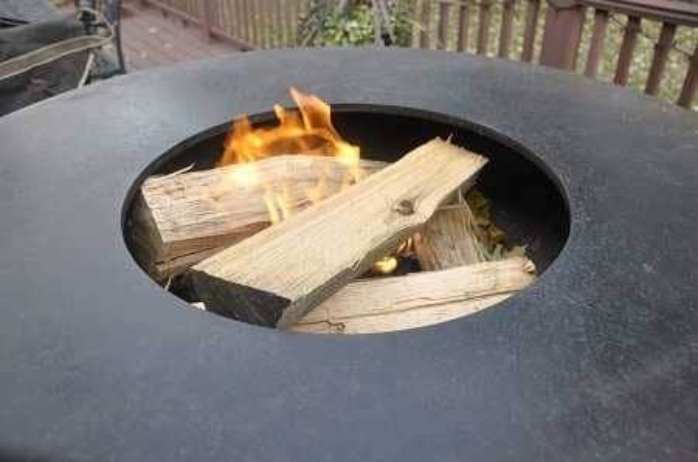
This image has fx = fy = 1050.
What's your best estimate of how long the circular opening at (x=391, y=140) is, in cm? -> 53.0
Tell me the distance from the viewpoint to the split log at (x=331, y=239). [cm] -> 104.6
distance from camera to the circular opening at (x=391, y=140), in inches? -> 52.3
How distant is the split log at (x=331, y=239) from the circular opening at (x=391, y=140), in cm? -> 31.6
